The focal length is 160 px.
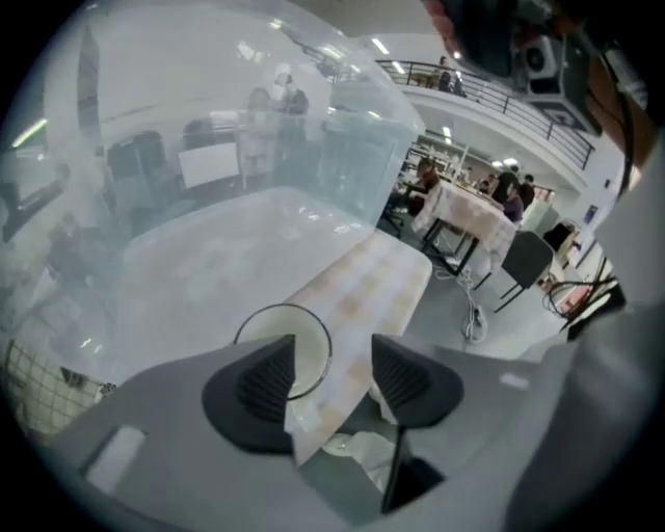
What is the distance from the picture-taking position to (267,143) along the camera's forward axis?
15.38 inches

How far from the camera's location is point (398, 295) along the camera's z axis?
11.00 inches

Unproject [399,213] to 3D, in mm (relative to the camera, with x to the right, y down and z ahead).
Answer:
(999, -695, 2210)

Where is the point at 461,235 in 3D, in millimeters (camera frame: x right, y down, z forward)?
(2150, -405, 2176)

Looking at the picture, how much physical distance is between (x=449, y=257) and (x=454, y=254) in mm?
140

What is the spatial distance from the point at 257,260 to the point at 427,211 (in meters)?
1.319

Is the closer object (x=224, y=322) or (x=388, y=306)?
(x=224, y=322)

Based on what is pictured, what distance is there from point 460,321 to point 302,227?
1398 mm

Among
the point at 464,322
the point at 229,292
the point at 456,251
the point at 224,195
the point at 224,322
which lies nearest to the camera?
the point at 224,322

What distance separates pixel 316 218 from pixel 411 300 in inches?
12.67

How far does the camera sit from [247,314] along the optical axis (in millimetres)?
209

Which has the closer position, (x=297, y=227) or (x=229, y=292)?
(x=229, y=292)

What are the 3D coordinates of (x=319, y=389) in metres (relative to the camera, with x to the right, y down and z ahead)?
(-0.016, 0.153, 0.153)

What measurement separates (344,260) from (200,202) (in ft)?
1.543

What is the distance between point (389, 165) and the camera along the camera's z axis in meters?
0.346

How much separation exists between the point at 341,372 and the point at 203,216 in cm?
51.5

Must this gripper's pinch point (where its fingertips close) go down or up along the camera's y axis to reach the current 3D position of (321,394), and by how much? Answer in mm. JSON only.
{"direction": "down", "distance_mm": 104}

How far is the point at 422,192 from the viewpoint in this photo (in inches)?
54.58

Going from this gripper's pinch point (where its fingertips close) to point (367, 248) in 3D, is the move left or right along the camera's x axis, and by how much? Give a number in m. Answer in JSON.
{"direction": "right", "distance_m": 0.074}

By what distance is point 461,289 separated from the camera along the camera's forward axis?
50.00 inches

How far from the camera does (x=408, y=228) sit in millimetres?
1959

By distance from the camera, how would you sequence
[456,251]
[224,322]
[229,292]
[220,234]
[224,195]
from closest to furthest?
[224,322]
[229,292]
[220,234]
[224,195]
[456,251]

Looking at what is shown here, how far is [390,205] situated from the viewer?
171.9 centimetres

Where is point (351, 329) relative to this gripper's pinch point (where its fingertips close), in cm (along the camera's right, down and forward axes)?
(1.9, 5.1, 10.9)

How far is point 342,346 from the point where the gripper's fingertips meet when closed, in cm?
11.0

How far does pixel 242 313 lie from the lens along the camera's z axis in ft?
0.685

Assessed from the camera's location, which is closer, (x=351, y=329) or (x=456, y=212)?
(x=351, y=329)
